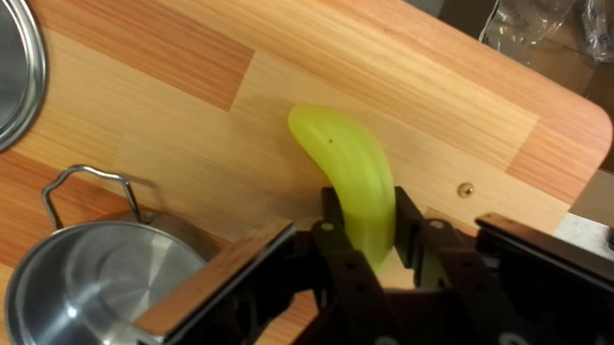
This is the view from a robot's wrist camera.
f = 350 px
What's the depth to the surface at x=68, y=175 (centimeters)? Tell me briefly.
Measured from the camera, the surface at x=68, y=175 is 17.1 centimeters away.
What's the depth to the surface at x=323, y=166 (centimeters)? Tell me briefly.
Measured from the camera, the surface at x=323, y=166 is 16.1 centimeters away.
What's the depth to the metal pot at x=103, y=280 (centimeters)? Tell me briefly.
Measured from the camera, the metal pot at x=103, y=280 is 18.7 centimeters away.
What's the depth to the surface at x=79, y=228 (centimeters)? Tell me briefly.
Measured from the camera, the surface at x=79, y=228 is 15.8 centimeters away.
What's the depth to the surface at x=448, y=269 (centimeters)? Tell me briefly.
Measured from the camera, the surface at x=448, y=269 is 9.6 centimeters away.
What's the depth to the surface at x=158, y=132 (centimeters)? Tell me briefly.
Measured from the camera, the surface at x=158, y=132 is 16.8 centimeters away.
